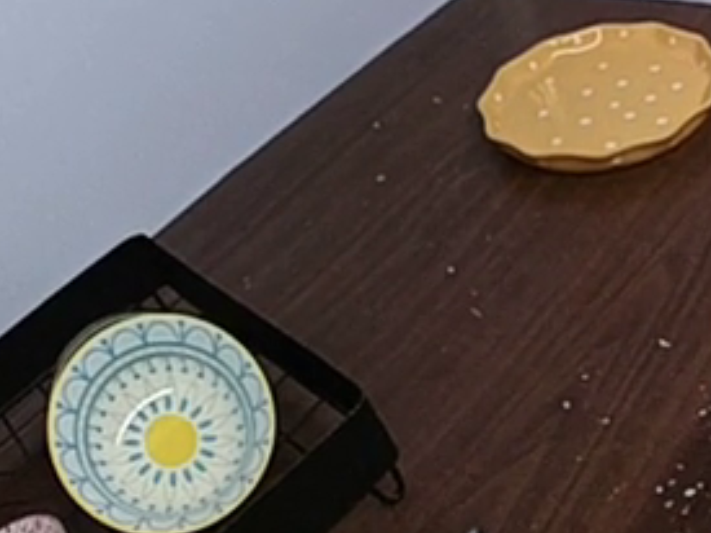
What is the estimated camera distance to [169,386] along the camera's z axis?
0.498 meters

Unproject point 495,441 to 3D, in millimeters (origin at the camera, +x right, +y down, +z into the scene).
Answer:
(74, 95, 461)

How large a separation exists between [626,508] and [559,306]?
6.02 inches

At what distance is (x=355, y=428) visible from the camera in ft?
1.365

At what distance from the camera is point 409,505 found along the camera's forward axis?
45.0 cm

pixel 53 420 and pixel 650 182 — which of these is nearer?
pixel 53 420

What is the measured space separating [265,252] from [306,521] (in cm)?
28.8

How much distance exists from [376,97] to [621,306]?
0.383 meters

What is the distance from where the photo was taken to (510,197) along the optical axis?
24.41 inches

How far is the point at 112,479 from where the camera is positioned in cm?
46.7

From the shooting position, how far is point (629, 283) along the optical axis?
1.678ft

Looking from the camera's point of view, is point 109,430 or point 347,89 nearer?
point 109,430

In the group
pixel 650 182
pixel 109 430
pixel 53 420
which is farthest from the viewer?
pixel 650 182

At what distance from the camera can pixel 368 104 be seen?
0.800 meters

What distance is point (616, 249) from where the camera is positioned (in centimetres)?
54.0

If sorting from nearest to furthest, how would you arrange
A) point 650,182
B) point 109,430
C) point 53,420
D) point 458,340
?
point 53,420, point 109,430, point 458,340, point 650,182

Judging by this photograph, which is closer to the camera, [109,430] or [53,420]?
[53,420]

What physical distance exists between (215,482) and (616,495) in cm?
21.7

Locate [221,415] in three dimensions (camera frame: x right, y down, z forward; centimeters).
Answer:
(-7.8, 8.5, 49.2)

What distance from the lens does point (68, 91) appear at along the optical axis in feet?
2.225

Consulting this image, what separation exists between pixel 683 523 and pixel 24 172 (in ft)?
1.805

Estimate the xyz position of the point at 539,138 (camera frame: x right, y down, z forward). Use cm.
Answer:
(13.8, -9.7, 64.2)

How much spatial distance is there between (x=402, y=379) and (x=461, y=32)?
458 millimetres
